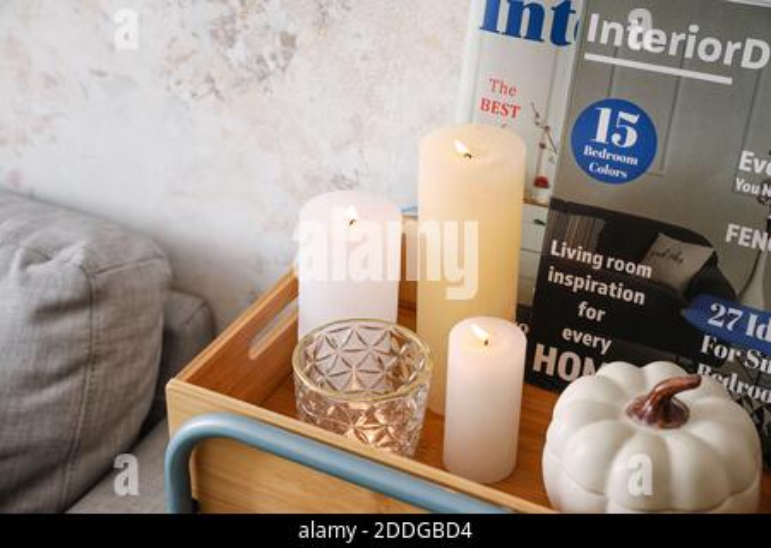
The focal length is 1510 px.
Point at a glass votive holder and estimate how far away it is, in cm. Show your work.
Location: (364, 382)
Edge pixels: (297, 345), (424, 415)
Size in the image = √((424 - 297)² + (415 - 345)²) = 145 px
Real size ≈ 9.4 cm
Depth = focal length × real size / size in the image = 1510 × 9.4 / 145 = 97.9 cm
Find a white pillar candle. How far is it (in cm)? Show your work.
Location: (460, 201)
Edge pixels: (442, 413), (480, 125)
Size in the image = √((480 - 442)² + (413 - 125)²) = 290 px
Real size ≈ 18.3 cm
Depth = focal length × real size / size in the image = 1510 × 18.3 / 290 = 95.3 cm
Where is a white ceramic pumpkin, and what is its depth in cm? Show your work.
Location: (651, 444)
Edge pixels: (547, 437), (759, 452)
Size in the image = √((759 - 547)² + (452 - 437)²) = 213 px
Real size ≈ 12.2 cm
Depth = focal length × real size / size in the image = 1510 × 12.2 / 213 = 86.5 cm
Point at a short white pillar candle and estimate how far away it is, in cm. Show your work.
Location: (484, 398)
Edge pixels: (478, 480), (489, 317)
Size in the image = √((489 - 478)² + (480 - 317)²) = 163 px
Real size ≈ 10.2 cm
Depth = focal length × real size / size in the image = 1510 × 10.2 / 163 = 94.5 cm
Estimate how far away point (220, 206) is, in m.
1.216
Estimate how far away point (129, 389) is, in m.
1.182
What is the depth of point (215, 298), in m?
1.275
